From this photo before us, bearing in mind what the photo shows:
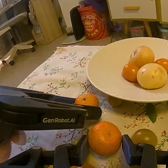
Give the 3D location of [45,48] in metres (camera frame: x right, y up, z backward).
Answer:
(-0.457, 0.415, -1.630)

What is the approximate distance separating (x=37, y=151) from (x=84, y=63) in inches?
11.62

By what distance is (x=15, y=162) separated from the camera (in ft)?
0.22

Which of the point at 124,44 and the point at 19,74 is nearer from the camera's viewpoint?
the point at 124,44

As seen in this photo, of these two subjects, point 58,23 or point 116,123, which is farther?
point 58,23

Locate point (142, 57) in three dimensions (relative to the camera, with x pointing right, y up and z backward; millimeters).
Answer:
(104, 51, -244)

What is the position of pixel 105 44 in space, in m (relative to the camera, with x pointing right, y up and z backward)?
(0.178, 0.346, -1.207)

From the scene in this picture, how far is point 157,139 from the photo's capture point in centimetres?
14.9

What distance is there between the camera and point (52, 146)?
203mm

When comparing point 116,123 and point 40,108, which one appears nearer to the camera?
point 40,108

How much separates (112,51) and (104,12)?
3.524 ft

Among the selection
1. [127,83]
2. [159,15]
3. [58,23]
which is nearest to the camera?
[127,83]

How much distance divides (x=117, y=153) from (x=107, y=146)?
2.26 inches

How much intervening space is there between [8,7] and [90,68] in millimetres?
1759

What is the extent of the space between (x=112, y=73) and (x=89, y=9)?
1.11 metres

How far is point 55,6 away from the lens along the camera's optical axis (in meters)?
1.67

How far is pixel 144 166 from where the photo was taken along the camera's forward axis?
0.191 feet

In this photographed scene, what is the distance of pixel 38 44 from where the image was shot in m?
1.83

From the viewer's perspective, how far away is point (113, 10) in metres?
1.02

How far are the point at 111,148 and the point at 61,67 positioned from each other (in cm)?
28.5

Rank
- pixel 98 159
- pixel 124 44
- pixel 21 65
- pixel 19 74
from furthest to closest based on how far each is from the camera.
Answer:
pixel 21 65
pixel 19 74
pixel 124 44
pixel 98 159

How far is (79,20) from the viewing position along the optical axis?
1302 millimetres

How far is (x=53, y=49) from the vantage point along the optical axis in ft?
5.01
